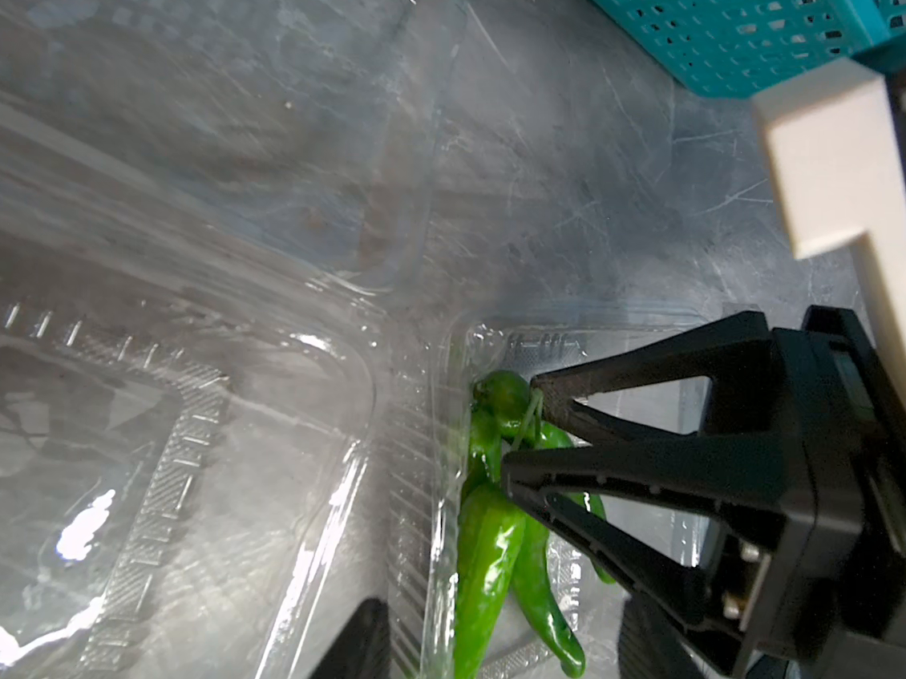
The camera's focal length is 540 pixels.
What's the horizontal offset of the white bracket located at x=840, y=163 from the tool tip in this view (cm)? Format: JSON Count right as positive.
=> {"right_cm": 6.4}
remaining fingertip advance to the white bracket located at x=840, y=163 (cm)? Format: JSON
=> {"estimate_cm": 4.4}
